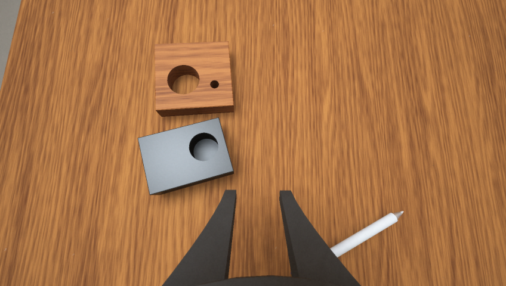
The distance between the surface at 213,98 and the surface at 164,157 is 60 mm.
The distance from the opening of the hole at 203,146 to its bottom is 21 mm.
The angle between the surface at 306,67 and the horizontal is 0°.
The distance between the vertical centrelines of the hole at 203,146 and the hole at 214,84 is 53 mm.
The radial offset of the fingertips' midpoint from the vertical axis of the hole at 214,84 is 93 mm.
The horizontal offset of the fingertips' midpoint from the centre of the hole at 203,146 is 51 mm.
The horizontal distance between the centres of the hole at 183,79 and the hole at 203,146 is 60 mm.
